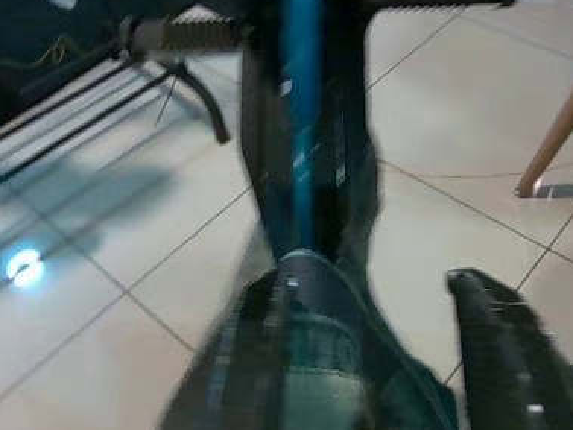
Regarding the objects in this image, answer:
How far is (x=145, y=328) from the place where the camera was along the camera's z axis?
106.2 centimetres

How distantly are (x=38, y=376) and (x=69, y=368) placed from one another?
4.7 centimetres

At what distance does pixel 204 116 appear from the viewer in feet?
4.590

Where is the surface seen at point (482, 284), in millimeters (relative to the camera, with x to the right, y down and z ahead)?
(33, 12, 101)

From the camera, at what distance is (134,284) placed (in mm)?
1120

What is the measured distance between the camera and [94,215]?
1228mm

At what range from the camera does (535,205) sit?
3.765ft

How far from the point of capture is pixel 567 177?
1175 mm

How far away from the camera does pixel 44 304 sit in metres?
1.101

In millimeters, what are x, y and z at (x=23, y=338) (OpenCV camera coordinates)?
(-435, 204, 1060)

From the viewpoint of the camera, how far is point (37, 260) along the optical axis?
3.809 ft

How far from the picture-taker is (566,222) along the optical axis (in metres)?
1.111

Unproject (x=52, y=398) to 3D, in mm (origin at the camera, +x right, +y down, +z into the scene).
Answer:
(-364, 287, 994)
